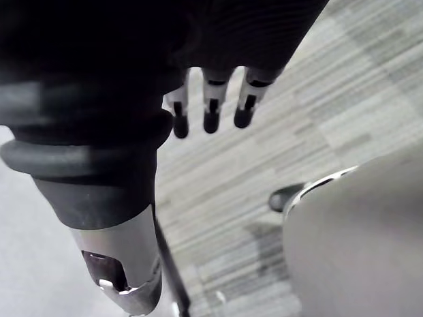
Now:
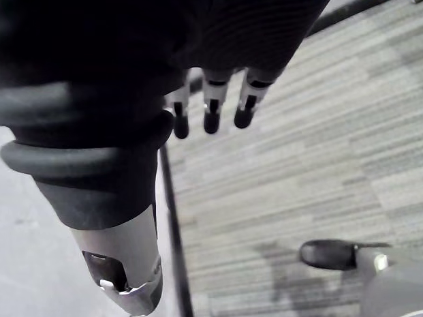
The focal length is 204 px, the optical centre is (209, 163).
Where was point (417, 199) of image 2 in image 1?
[357, 132]
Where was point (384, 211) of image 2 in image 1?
[332, 149]
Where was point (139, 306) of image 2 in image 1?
on the gripper
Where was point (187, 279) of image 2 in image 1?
[172, 256]
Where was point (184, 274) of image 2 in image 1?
[169, 252]
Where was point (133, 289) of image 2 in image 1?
on the gripper
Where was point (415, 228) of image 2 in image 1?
[359, 157]
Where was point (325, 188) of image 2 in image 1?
[281, 141]
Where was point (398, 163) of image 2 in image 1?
[337, 105]
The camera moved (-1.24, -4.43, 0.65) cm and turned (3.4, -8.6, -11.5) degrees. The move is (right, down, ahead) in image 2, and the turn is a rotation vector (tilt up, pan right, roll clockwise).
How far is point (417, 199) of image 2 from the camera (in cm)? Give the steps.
In image 1: (357, 132)
Lens distortion: small
Corrected for the turn = (357, 132) rotated by (-3.4, 8.6, 11.5) degrees = (412, 178)
Shift in y = 178 − 199 = -21 px
Pixels from centre = 178 − 163 = 15 px
Depth = (focal length × move down − pixels from centre × move ahead) ÷ shift = (204 × (-4.43) − 15 × 0.65) ÷ (-21) = (-903.72 − 9.75) ÷ (-21) = -913.47 ÷ (-21) = 43.5 cm
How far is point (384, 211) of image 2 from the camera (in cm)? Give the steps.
In image 1: (332, 149)
Lens distortion: small
Corrected for the turn = (332, 149) rotated by (-3.4, 8.6, 11.5) degrees = (377, 191)
Shift in y = 191 − 211 = -20 px
Pixels from centre = 191 − 163 = 28 px
Depth = (focal length × move down − pixels from centre × move ahead) ÷ shift = (204 × (-4.43) − 28 × 0.65) ÷ (-20) = (-903.72 − 18.2) ÷ (-20) = -921.92 ÷ (-20) = 46.1 cm
